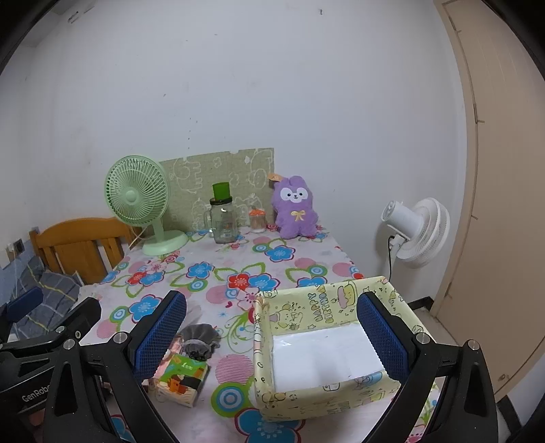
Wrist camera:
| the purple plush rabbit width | 11.8 cm |
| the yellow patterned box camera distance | 28.2 cm |
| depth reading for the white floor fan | 62.3 cm |
